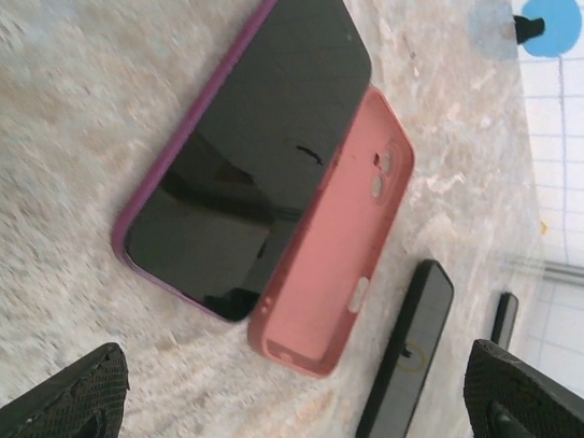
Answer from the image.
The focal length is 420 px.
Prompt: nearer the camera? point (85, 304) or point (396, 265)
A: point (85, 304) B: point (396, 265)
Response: A

